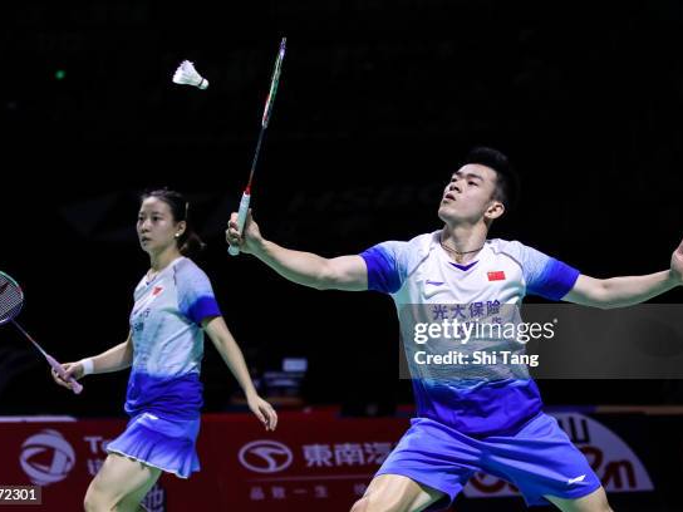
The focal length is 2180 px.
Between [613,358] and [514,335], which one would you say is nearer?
[514,335]

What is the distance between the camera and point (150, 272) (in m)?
9.82

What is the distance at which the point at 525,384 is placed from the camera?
24.6 ft

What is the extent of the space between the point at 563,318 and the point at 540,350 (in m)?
1.33

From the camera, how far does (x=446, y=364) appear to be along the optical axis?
288 inches

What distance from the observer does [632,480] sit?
1445 cm

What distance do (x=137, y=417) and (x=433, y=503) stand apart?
236 centimetres

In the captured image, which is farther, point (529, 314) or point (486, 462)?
point (529, 314)

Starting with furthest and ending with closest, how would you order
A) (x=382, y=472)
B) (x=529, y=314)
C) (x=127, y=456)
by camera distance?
(x=529, y=314)
(x=127, y=456)
(x=382, y=472)

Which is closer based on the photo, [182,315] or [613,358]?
[182,315]

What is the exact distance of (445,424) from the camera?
730 cm

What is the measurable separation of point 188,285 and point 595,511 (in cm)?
278

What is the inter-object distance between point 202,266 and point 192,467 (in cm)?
1535

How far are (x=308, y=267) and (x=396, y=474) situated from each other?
717 millimetres

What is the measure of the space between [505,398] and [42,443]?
6.43 meters

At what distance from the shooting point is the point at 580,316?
23.0 metres

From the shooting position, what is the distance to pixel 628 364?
22406mm

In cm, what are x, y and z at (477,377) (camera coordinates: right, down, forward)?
(46, 41, 738)

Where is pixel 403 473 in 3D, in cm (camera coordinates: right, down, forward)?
(20, 69, 688)

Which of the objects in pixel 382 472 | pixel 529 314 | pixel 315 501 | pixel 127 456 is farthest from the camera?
pixel 529 314

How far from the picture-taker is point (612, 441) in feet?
47.6

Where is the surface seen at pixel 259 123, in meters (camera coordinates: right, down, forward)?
(-0.90, -1.45, 23.81)

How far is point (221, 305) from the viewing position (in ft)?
80.8
